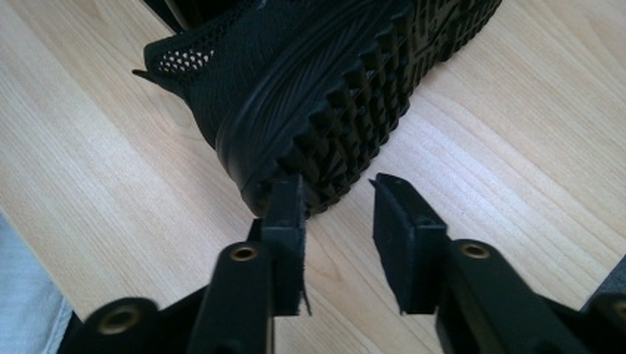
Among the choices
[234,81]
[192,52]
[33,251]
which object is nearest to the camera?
[234,81]

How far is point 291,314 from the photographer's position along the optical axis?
78 mm

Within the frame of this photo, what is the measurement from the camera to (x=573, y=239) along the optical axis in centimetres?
18.0

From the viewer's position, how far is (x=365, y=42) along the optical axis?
0.369 ft

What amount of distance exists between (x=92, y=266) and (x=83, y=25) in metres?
0.16

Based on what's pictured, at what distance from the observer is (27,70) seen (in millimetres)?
207

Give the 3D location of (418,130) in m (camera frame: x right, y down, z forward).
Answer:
(0.065, -0.029, 0.195)

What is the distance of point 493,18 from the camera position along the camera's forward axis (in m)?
0.21

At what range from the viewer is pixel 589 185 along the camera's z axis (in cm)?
18.7

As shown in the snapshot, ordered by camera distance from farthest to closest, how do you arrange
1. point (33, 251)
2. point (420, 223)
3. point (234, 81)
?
point (33, 251), point (234, 81), point (420, 223)

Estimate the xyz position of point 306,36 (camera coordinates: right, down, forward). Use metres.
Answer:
(-0.002, -0.053, 0.120)

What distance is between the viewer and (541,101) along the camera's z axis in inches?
7.78

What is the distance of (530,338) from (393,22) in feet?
0.34

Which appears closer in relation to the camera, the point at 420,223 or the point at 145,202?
the point at 420,223

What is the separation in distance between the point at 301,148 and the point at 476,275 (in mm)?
70

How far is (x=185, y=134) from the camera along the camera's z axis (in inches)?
7.70

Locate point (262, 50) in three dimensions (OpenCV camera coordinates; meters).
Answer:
(-0.020, -0.051, 0.128)

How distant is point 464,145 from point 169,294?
0.19 metres

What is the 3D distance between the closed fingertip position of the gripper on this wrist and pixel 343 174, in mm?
50

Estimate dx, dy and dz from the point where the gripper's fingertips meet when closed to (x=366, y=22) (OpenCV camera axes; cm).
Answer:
(1.1, -6.4, 0.3)

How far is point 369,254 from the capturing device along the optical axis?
0.18m

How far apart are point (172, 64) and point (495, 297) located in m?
0.17

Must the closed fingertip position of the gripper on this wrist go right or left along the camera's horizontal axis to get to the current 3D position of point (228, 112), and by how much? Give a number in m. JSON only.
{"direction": "left", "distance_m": 0.042}

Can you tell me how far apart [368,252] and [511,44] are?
6.44 inches

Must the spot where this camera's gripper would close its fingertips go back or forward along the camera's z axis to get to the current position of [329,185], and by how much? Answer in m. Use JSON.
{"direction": "forward", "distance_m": 0.043}

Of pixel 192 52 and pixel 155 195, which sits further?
pixel 155 195

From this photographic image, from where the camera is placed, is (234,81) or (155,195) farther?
(155,195)
